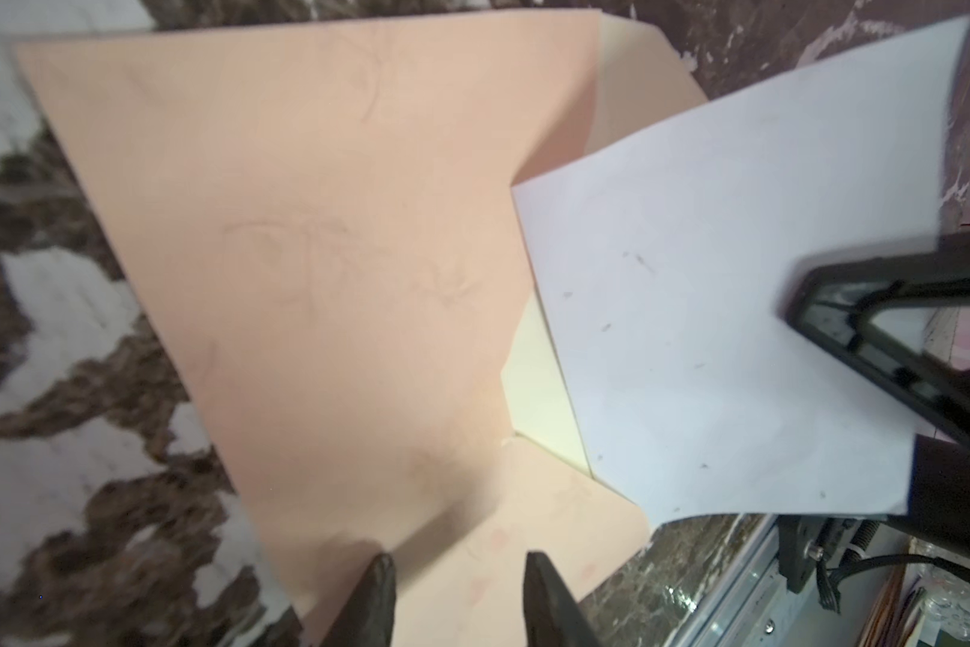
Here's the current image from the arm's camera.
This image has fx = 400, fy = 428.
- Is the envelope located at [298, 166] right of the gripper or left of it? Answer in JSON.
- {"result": "left"}
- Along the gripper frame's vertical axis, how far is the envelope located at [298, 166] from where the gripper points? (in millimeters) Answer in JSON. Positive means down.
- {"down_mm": -82}
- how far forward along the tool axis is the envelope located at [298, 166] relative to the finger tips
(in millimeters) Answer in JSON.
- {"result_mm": 15}
